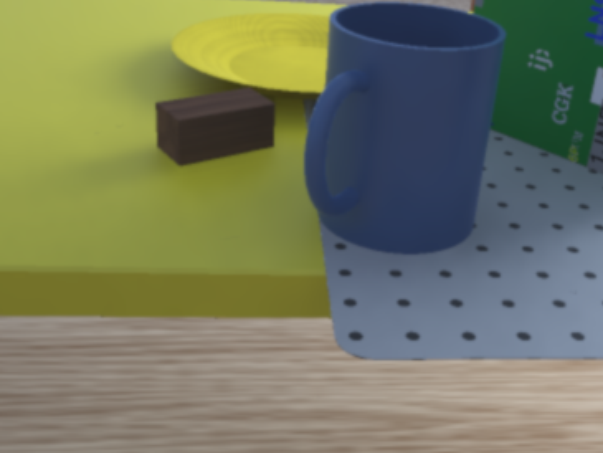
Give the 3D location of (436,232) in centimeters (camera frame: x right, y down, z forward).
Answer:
(7.0, 0.3, 40.3)

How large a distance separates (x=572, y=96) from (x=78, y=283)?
32.6 cm

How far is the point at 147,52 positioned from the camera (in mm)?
678

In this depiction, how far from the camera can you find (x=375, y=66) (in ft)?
1.193

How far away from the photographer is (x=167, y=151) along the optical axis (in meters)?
0.495

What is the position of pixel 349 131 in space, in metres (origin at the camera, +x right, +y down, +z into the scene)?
(0.024, -0.047, 0.388)

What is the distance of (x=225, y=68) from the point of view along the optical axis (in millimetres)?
631

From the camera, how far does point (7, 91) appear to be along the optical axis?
0.579 m

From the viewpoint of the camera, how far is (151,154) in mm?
498

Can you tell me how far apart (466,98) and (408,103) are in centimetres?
2.9

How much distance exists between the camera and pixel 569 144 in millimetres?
517

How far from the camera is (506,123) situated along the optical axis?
1.804 feet

